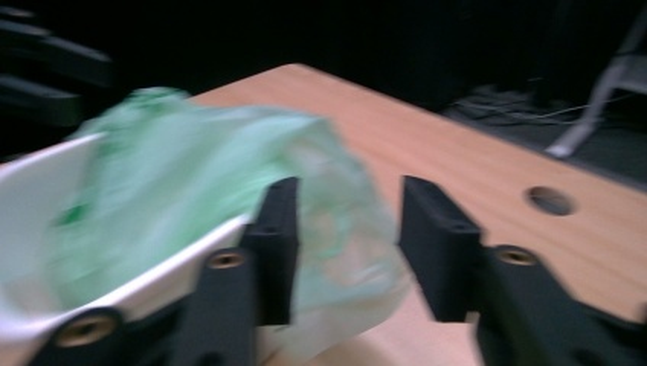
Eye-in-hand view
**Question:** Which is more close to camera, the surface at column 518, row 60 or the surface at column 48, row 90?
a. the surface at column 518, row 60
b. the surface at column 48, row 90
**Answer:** b.

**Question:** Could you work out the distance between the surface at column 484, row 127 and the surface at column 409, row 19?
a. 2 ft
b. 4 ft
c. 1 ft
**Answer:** a.

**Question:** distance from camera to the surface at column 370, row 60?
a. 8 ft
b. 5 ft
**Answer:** b.

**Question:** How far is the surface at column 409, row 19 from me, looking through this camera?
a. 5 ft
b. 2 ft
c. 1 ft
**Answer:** a.

